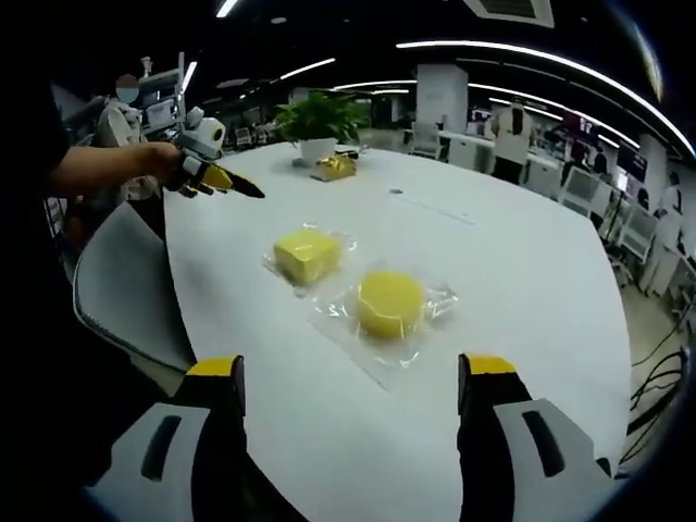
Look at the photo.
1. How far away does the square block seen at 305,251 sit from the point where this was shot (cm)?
32.6 centimetres
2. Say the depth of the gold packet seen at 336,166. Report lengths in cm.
72.7 centimetres
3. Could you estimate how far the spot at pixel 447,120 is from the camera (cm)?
423.3 centimetres
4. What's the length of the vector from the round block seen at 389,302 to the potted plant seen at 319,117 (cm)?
78.3 centimetres
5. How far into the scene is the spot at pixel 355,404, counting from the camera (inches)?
7.4 inches
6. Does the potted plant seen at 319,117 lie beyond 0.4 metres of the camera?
Yes
